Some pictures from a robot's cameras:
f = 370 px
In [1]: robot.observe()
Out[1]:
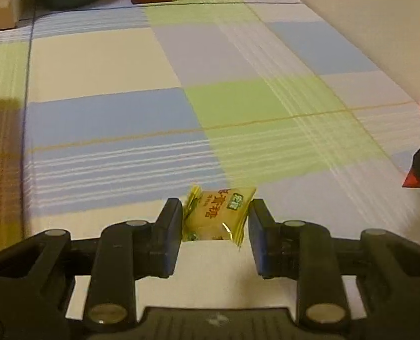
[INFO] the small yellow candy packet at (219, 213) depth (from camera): 0.15 metres
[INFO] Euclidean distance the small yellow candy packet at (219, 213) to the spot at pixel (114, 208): 0.16 metres
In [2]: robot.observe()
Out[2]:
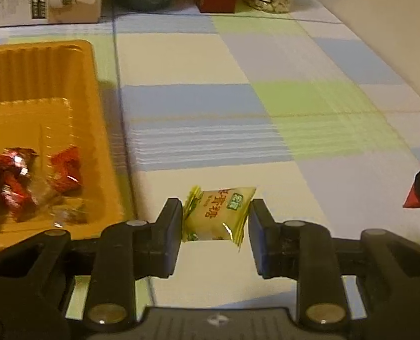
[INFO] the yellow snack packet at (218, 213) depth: 0.15 metres
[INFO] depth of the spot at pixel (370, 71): 0.57 metres
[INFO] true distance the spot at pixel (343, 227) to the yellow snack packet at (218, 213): 0.23 metres
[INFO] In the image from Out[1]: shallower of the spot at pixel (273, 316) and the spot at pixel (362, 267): the spot at pixel (273, 316)
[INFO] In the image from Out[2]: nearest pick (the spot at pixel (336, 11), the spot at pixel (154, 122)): the spot at pixel (154, 122)
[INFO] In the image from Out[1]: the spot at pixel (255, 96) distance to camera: 0.40 metres
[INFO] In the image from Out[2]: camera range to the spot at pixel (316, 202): 0.36 metres
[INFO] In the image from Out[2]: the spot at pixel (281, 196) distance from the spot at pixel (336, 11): 0.55 metres
